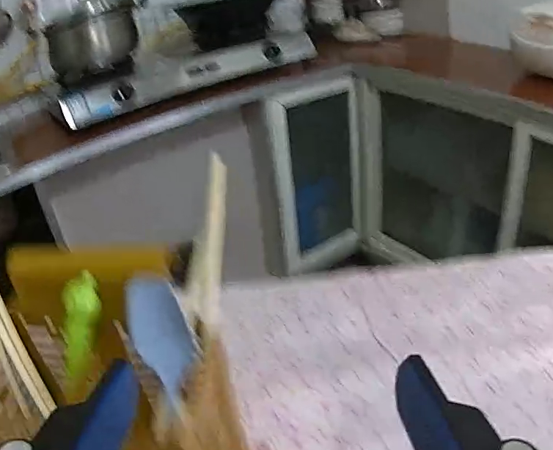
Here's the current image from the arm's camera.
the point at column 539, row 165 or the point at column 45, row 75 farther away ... point at column 45, row 75
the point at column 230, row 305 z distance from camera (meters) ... 0.42
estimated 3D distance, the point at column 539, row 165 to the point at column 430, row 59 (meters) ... 0.51
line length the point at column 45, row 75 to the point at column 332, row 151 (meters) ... 0.94
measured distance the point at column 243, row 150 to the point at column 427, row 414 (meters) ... 1.17
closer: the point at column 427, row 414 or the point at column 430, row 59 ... point at column 427, row 414
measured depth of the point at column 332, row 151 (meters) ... 1.33
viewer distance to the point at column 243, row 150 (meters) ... 1.22
